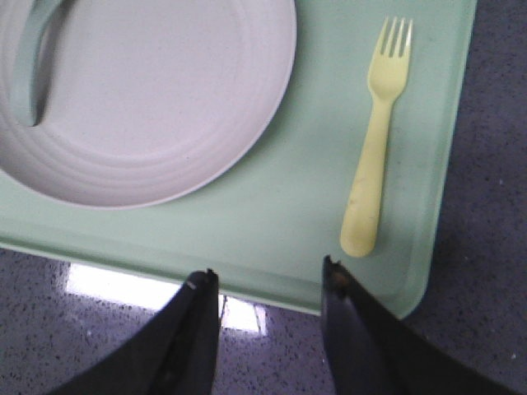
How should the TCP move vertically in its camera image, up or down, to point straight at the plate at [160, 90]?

Up

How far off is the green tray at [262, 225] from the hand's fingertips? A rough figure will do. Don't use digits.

Sixteen centimetres

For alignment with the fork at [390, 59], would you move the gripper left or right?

Right

